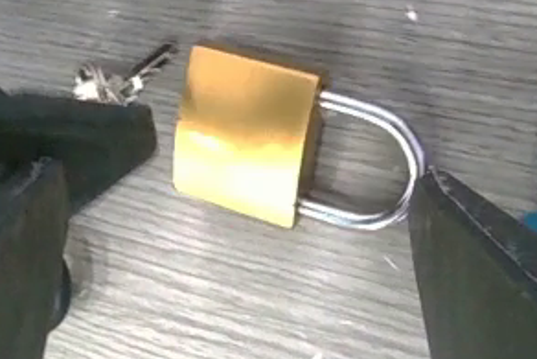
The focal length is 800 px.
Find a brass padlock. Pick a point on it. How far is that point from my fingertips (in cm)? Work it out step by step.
Where the fingertips would meet: pixel (236, 185), depth: about 14.9 cm
Brass padlock: pixel (245, 142), depth: about 17.5 cm
Forward = object depth - fingertip depth = 17.5 - 14.9 = 2.6 cm
Right of the fingertips: about 0.1 cm
Down from the fingertips: about -0.6 cm
Total distance = sqrt(forward^2 + right^2 + down^2) = sqrt(2.6^2 + 0.1^2 + (-0.6)^2) = 2.7 cm
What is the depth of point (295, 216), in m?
0.179
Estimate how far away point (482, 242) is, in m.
0.107
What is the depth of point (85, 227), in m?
0.218
